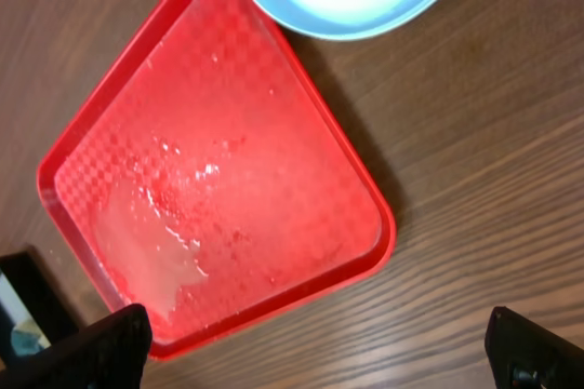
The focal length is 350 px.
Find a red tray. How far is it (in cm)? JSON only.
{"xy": [214, 201], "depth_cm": 35.8}
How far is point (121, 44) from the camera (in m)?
0.358
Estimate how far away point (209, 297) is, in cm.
39.6
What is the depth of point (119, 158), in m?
0.398
